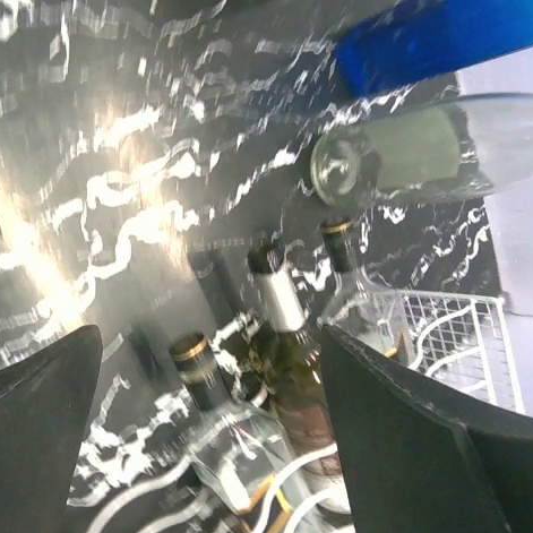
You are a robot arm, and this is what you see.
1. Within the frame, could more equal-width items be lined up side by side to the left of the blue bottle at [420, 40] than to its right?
yes
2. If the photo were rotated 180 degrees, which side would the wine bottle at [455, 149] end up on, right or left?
left
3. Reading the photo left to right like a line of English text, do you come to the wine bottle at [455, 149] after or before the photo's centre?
after
